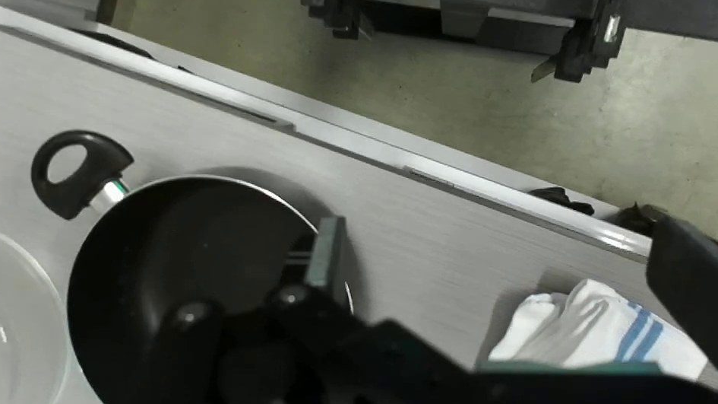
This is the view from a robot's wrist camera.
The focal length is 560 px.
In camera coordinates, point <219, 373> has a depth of 4 in.
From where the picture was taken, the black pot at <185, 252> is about 22 in away.
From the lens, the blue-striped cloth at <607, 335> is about 19 in away.
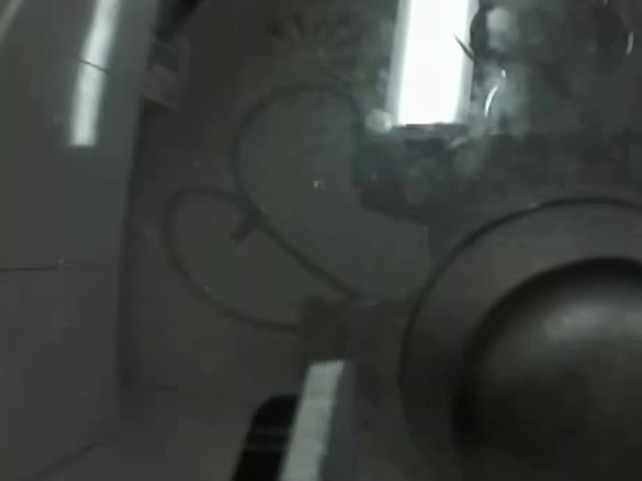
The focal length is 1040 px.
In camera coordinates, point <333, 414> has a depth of 5 in.
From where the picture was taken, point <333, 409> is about 5 in away.
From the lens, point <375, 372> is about 8 in away.
